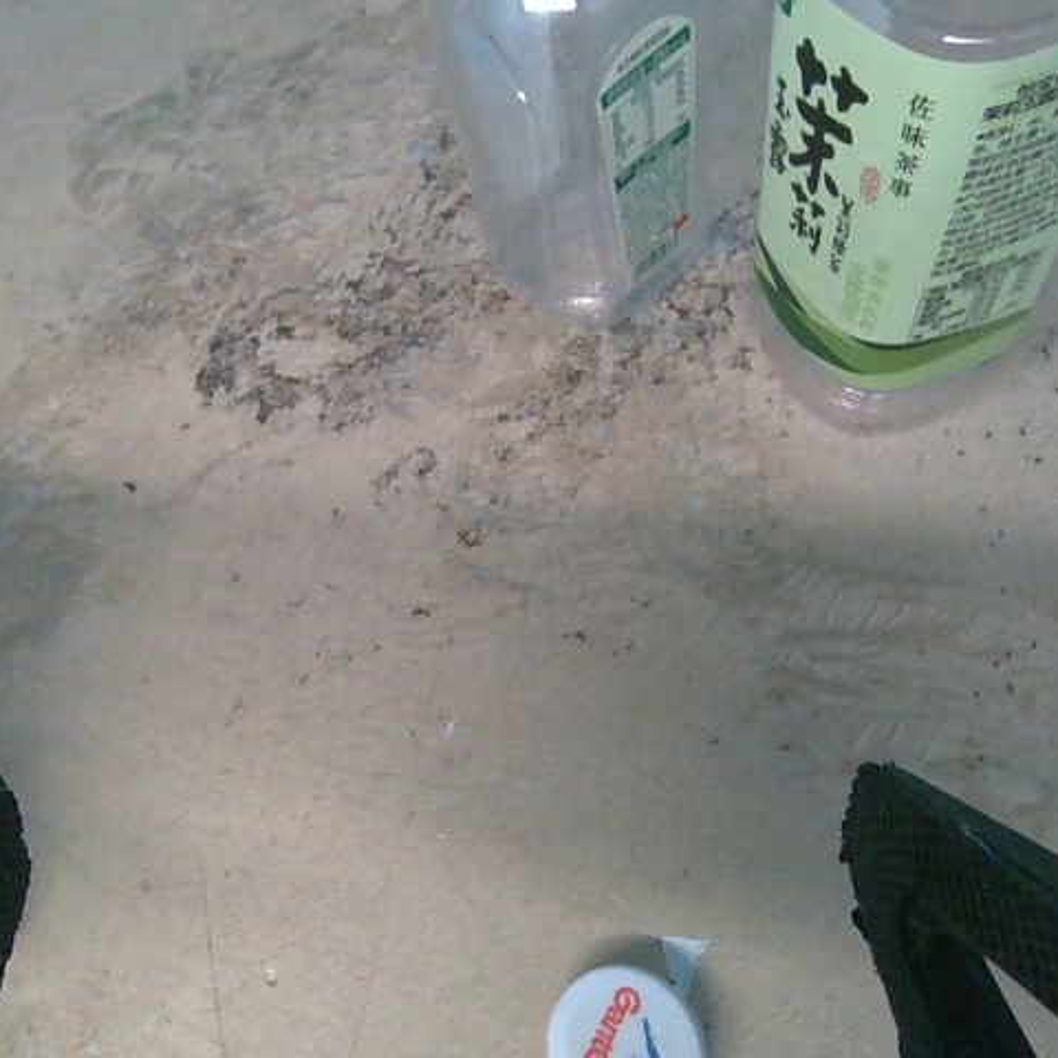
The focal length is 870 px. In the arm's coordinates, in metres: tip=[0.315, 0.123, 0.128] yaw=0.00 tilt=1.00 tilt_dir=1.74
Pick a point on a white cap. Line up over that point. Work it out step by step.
White cap: at (622, 1012)
Spot straight below the gripper: (571, 905)
Error right in the image ≈ 0.010 m
Error up in the image ≈ -0.022 m
Image right, in the arm's axes = (cos(yaw), sin(yaw)) = (cos(0.00), sin(0.00)) = (1.000, 0.000)
Image up, in the arm's axes = (-sin(yaw), cos(yaw)) = (0.000, 1.000)
Move = error right · image right + error up · image up = 0.010 · (1.000, 0.000) + (-0.022) · (0.000, 1.000) = (0.010, -0.022) m
New position = tip + move = (0.315, 0.123) + (0.010, -0.022) = (0.325, 0.101) m
Distance to move = √(0.010² + (-0.022)²) = 0.024 m
Lined up to begin with (within 0.02 m)? 0.024 ≥ 0.02, so no
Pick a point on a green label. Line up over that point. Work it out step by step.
Green label: at (926, 181)
Spot straight below the gripper: (571, 905)
Error right in the image ≈ 0.084 m
Error up in the image ≈ 0.109 m
Image right, in the arm's axes = (cos(yaw), sin(yaw)) = (cos(0.00), sin(0.00)) = (1.000, 0.000)
Image up, in the arm's axes = (-sin(yaw), cos(yaw)) = (0.000, 1.000)
Move = error right · image right + error up · image up = 0.084 · (1.000, 0.000) + 0.109 · (0.000, 1.000) = (0.084, 0.109) m
New position = tip + move = (0.315, 0.123) + (0.084, 0.109) = (0.399, 0.232) m
Distance to move = √(0.084² + 0.109²) = 0.138 m
Lined up to begin with (within 0.02 m)? 0.138 ≥ 0.02, so no
